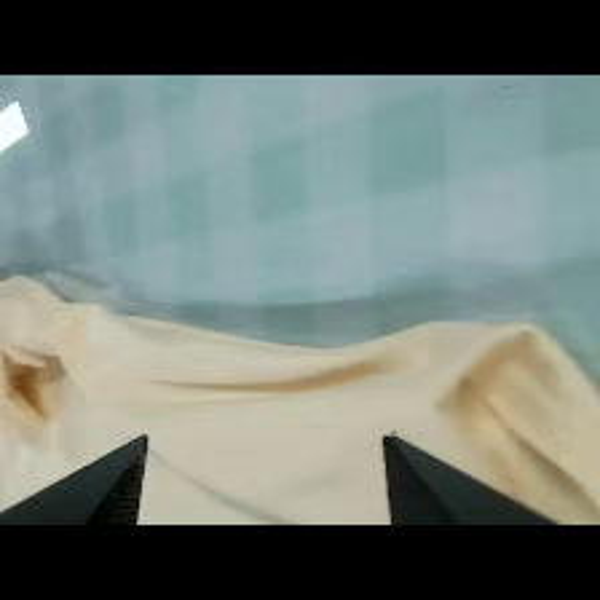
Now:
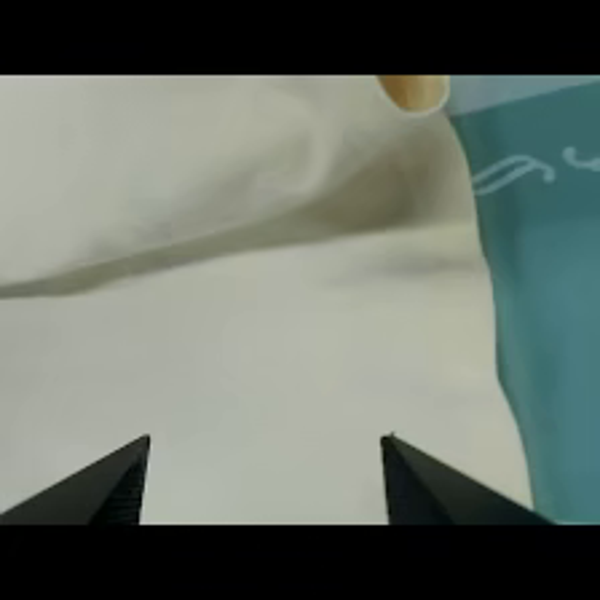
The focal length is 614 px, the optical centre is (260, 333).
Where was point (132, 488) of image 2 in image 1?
on the gripper
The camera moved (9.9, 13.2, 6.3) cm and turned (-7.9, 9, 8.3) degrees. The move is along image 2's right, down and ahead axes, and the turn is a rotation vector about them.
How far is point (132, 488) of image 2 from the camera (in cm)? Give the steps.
In image 1: it moves with the camera, so can't triangulate
Estimated depth: about 17.4 cm
